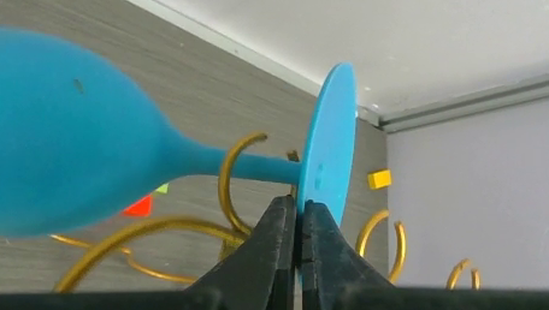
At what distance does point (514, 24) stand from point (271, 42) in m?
0.309

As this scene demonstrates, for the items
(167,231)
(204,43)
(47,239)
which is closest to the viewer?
(47,239)

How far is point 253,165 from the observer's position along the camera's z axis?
0.150 m

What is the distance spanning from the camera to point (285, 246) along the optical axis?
109 millimetres

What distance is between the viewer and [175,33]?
603 mm

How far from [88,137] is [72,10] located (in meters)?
0.432

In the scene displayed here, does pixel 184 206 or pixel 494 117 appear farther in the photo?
pixel 494 117

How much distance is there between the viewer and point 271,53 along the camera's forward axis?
0.716 metres

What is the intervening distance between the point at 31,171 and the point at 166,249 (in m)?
0.427

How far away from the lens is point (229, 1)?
2.007 feet

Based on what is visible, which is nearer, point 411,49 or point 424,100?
point 411,49

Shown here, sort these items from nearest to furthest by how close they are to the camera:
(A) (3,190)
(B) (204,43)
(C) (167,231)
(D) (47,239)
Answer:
(A) (3,190) → (D) (47,239) → (C) (167,231) → (B) (204,43)

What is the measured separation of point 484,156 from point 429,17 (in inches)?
11.57

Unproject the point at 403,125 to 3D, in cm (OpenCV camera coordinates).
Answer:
(23.0, -5.2, 90.8)

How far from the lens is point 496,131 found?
80.5cm

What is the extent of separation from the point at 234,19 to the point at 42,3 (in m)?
0.226

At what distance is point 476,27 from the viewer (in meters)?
0.632

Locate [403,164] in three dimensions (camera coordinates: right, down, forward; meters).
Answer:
(0.229, 0.016, 0.907)

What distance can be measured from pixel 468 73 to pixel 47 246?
1.972ft

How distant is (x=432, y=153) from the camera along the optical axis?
87.5 cm

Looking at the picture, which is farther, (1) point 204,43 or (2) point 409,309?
(1) point 204,43

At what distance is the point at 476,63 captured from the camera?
0.720 m

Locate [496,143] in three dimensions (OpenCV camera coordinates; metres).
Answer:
(0.351, -0.018, 0.800)
